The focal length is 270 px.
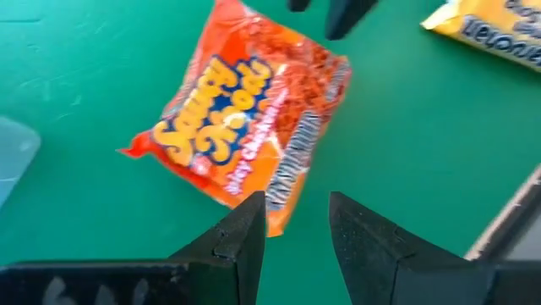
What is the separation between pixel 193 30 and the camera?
225 millimetres

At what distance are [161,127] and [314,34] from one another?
0.15 metres

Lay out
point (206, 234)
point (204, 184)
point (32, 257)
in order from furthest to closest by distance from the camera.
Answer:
point (32, 257), point (204, 184), point (206, 234)

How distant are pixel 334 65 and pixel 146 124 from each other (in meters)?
0.15

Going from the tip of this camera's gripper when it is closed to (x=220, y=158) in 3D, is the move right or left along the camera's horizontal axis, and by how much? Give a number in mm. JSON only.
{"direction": "left", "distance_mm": 43}

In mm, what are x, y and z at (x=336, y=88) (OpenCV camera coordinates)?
(44, -46, 190)

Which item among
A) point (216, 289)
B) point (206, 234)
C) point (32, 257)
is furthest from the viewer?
point (32, 257)

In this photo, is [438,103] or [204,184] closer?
[204,184]

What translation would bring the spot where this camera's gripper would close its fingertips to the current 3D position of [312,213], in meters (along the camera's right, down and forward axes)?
(0.021, 0.026, 0.104)

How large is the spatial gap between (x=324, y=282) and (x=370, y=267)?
0.511 feet

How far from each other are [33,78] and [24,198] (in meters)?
0.09

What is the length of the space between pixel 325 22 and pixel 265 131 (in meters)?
0.12

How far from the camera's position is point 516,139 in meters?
0.23

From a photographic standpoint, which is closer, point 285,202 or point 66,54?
point 285,202

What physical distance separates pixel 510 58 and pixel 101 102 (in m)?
0.33

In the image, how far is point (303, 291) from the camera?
20.7 cm

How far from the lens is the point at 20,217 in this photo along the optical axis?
204 millimetres

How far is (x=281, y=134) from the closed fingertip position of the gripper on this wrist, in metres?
0.07

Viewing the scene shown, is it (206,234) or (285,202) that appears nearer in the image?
(206,234)

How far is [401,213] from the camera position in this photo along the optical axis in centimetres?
21.8

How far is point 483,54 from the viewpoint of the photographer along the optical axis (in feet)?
0.77

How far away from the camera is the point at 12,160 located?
207 mm

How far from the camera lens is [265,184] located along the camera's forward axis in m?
0.17

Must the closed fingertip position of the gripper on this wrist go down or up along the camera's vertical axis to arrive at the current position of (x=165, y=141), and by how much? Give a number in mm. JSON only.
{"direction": "up", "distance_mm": 28}

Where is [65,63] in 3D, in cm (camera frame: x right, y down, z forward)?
(-16.6, -7.4, 21.7)

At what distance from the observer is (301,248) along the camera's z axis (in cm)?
21.0

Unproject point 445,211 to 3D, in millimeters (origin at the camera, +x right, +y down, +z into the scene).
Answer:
(140, 45, 220)
